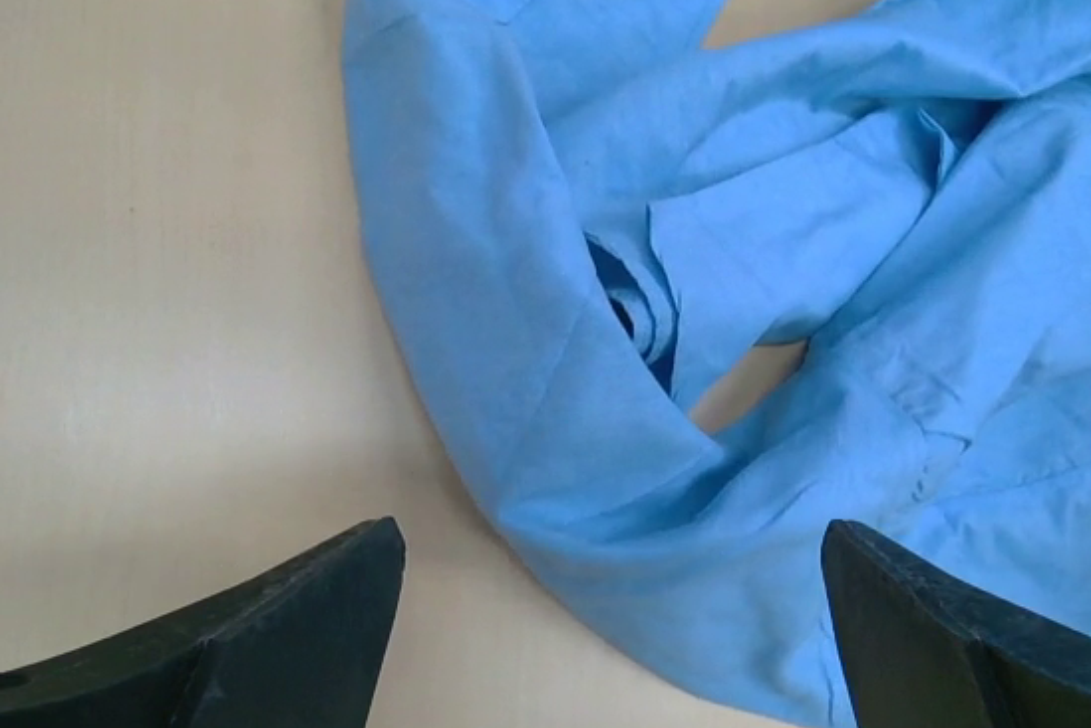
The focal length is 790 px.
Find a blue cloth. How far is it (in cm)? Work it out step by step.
Position in the image: (986, 185)
Edges: (807, 30), (807, 725)
Apparent size = 725 - 30 = 695 px
True size ≈ 24.7 cm
Depth = focal length × true size / apparent size = 790 × 24.7 / 695 = 28.1 cm
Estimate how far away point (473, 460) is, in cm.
22.4
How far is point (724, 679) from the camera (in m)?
0.283
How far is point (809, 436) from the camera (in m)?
0.243
